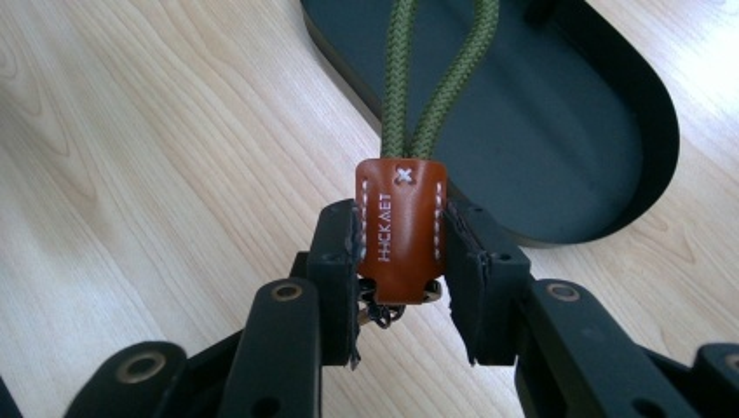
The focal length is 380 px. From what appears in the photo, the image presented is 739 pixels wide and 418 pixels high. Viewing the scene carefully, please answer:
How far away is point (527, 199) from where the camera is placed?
0.251 m

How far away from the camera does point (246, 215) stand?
0.819 feet

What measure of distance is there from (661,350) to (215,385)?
0.272 meters

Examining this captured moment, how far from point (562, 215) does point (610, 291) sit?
0.185 feet

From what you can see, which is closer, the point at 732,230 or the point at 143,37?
the point at 732,230

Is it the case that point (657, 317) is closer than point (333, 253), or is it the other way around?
point (333, 253)

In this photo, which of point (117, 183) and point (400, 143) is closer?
point (400, 143)

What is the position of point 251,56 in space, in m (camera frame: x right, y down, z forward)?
(-0.085, -0.111, 0.275)

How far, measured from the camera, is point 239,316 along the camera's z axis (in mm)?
235

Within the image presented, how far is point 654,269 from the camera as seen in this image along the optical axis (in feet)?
0.795

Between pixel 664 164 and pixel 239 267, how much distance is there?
277mm

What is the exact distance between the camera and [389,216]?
97 millimetres

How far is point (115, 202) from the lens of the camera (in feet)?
0.823

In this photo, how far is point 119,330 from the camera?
0.765 feet

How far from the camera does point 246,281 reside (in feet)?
0.787

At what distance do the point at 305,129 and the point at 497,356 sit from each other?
0.215 meters

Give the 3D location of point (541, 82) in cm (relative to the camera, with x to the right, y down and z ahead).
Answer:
(12.3, -9.0, 27.0)
